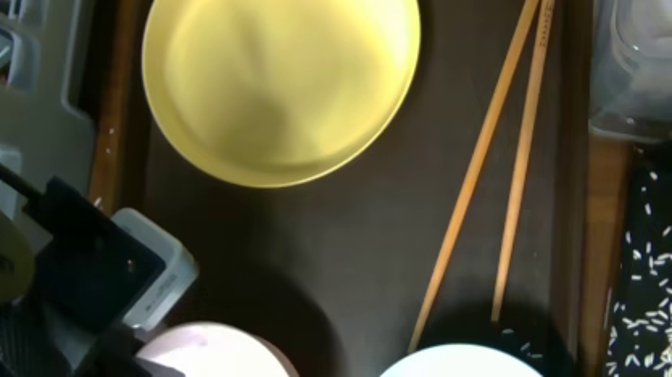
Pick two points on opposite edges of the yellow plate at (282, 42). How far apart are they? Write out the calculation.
Actual span ≈ 17.9 cm
Opposite edges: (144, 75), (411, 75)
Apparent span = 411 - 144 = 267 px
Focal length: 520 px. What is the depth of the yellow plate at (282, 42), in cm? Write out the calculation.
Distance = focal length * actual span / apparent span = 520 * 17.9 / 267 = 34.9 cm
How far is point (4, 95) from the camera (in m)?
0.305
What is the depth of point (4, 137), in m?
0.309
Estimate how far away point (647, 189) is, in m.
0.303
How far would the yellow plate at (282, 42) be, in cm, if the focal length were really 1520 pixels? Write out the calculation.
Distance = focal length * actual span / apparent span = 1520 * 17.9 / 267 = 101.9 cm
